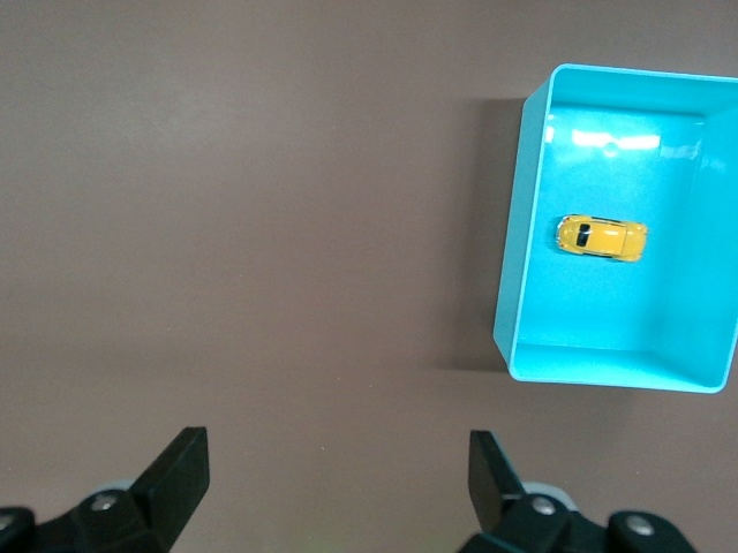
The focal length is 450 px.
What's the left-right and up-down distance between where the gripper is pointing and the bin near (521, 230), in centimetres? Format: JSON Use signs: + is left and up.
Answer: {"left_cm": -17.2, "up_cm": 7.4}
